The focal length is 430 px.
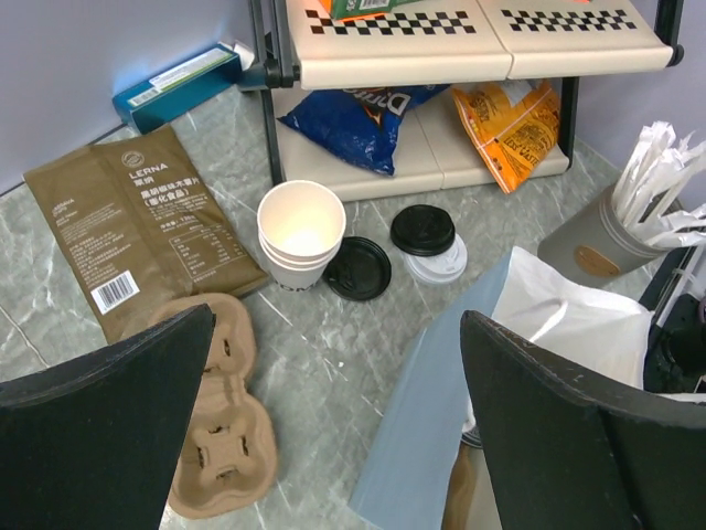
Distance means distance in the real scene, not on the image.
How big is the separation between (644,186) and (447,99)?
0.340 meters

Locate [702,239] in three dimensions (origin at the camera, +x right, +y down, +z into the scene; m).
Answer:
(0.358, -0.029, 0.435)

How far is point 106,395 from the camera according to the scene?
0.285 ft

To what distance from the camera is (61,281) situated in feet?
1.671

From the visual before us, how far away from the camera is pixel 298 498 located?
46.2 centimetres

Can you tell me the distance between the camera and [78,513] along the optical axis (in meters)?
0.081

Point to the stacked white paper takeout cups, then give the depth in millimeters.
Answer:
[300, 221], 448 millimeters

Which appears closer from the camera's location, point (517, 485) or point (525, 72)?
point (517, 485)

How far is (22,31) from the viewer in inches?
17.49

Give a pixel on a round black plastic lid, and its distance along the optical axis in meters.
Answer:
(355, 268), 0.573 meters

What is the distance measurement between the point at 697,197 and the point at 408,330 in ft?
1.902

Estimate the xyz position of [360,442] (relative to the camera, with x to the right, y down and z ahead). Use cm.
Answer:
(1.0, 20.1, 49.6)

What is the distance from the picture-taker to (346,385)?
1.702ft

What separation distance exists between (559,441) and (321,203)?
1.288 ft

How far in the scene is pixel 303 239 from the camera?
17.46 inches

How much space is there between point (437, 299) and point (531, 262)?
0.911 feet

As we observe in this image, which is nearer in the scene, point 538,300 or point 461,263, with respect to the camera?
point 538,300

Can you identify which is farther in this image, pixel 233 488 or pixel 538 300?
pixel 233 488

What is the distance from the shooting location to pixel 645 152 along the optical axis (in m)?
0.468
